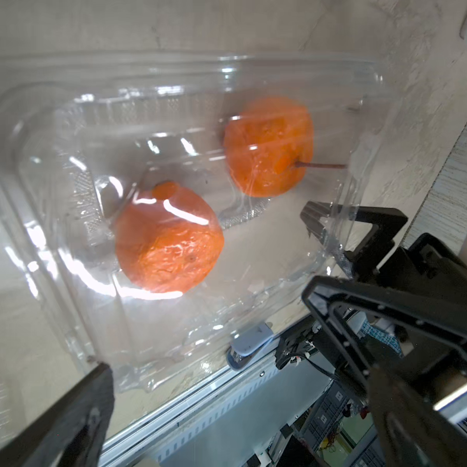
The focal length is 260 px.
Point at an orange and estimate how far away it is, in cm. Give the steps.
Position in the image: (167, 229)
Endpoints: (132, 281), (201, 198)
Span in the image = √((201 − 132)² + (281 − 198)²) = 108 px
Physical span ≈ 6.0 cm
Depth = focal length × physical span / span in the image = 260 × 6.0 / 108 = 14.4 cm
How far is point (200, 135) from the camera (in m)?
0.153
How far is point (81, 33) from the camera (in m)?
0.102
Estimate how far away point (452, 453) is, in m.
0.062
